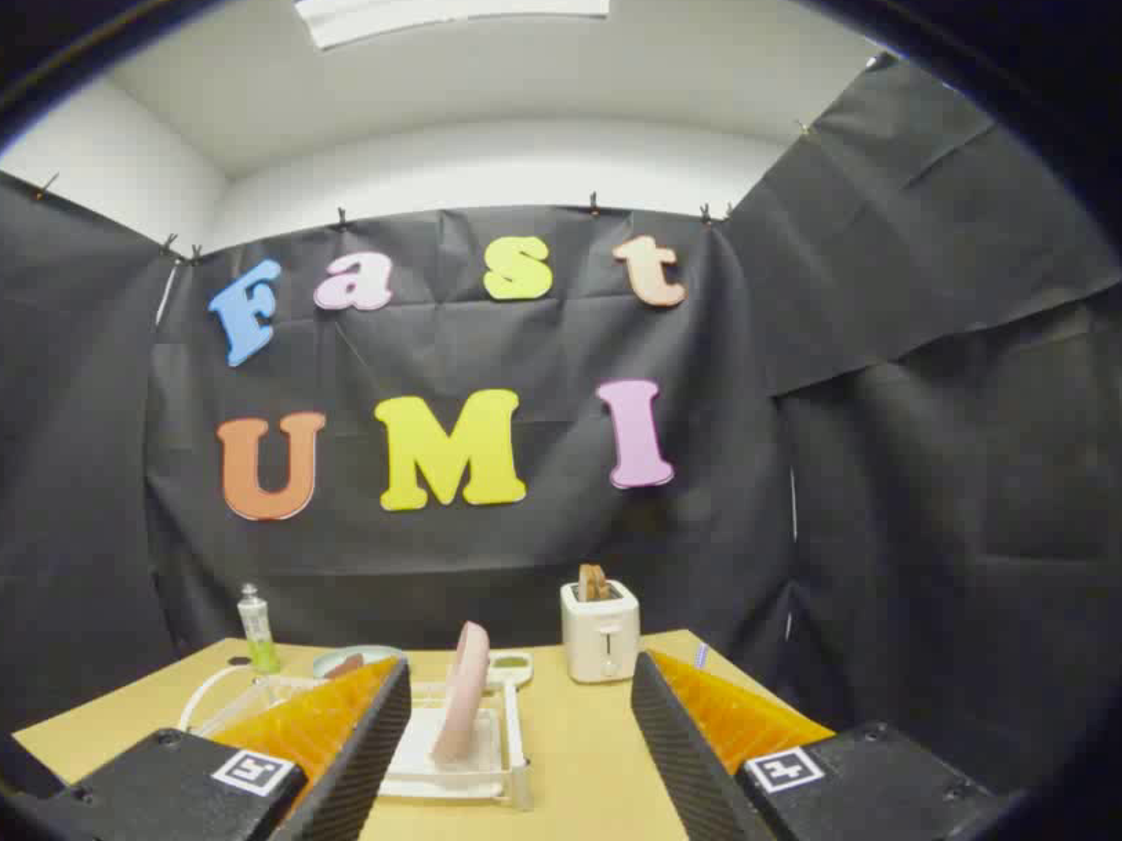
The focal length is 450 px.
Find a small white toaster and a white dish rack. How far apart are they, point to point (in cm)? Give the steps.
Small white toaster: at (601, 631), depth ≈ 69.9 cm
White dish rack: at (454, 760), depth ≈ 42.6 cm
Offset across the image ≈ 23.0 cm
Depth offset = 69.9 - 42.6 = 27.3 cm
Straight-line distance = sqrt(offset across the image^2 + depth offset^2) = sqrt(23.0^2 + 27.3^2) = 35.7 cm
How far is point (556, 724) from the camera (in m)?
0.539
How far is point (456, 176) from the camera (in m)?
1.138
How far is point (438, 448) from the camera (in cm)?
105.4
